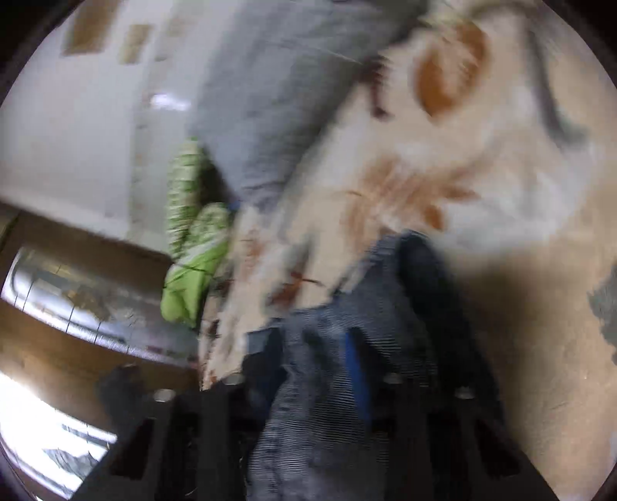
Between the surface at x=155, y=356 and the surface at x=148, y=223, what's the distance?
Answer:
The surface at x=155, y=356 and the surface at x=148, y=223 are 71.8 cm apart.
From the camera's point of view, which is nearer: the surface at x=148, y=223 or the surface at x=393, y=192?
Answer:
The surface at x=148, y=223 and the surface at x=393, y=192 differ in depth, and the closer of them is the surface at x=393, y=192.
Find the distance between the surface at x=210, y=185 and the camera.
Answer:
The depth at the surface at x=210, y=185 is 66.6 cm.
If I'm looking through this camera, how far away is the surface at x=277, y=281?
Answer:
The range from the camera to the surface at x=277, y=281 is 34.1 cm.
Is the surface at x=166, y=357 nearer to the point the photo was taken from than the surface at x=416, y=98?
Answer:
no
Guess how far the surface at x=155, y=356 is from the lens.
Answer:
The surface at x=155, y=356 appears at a camera distance of 90.0 cm.
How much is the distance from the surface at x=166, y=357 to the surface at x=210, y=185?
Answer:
The straight-line distance between the surface at x=166, y=357 and the surface at x=210, y=185 is 82.4 cm.
